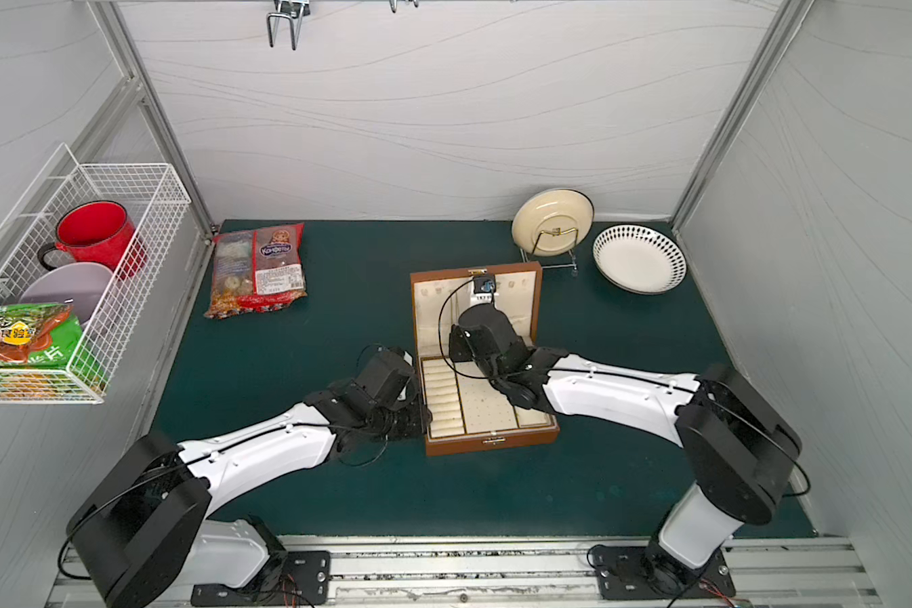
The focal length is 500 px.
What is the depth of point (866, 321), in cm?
74.9
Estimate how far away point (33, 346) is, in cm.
54.5
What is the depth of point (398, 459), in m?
0.845
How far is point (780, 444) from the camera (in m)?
0.482
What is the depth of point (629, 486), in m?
0.837
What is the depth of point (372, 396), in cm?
66.1
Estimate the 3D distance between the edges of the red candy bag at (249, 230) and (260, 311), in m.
0.203
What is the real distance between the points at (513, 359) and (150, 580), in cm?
46.9
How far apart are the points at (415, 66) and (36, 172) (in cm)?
63.5
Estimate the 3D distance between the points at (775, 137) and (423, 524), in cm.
94.3
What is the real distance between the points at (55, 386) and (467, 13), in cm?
84.0
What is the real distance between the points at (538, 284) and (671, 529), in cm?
41.5
